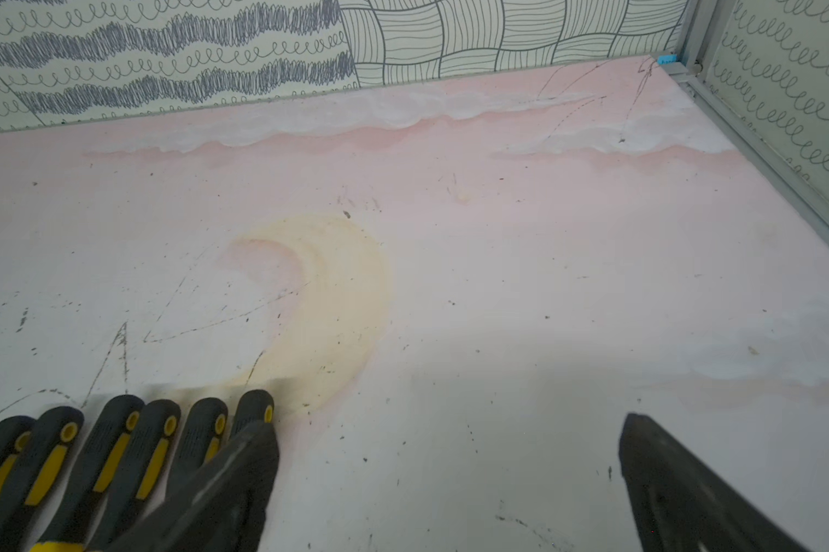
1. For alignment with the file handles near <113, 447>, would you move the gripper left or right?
Left
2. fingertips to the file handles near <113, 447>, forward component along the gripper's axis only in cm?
About 5.1cm
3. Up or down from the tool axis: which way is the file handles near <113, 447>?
Down
